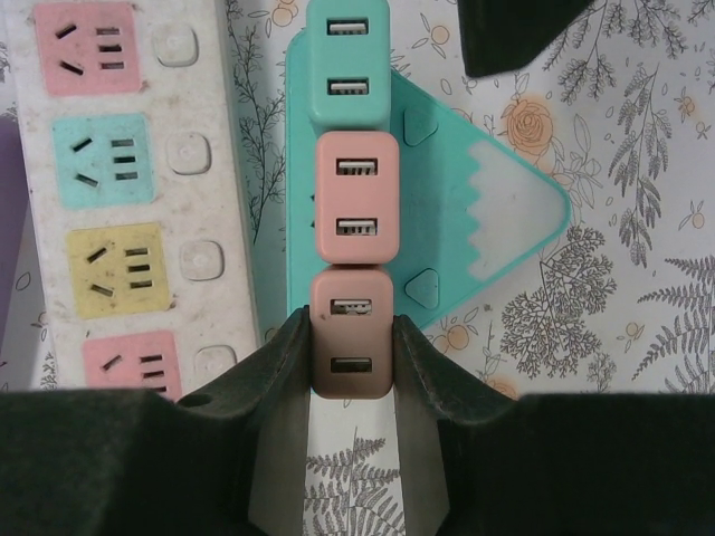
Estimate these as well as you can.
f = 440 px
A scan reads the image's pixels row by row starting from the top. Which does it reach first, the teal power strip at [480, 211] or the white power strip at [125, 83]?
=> the white power strip
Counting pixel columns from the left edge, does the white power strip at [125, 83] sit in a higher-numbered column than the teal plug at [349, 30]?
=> no
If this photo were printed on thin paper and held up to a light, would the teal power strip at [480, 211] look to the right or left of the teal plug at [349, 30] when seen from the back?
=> left
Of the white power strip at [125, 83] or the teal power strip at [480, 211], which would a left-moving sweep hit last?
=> the white power strip
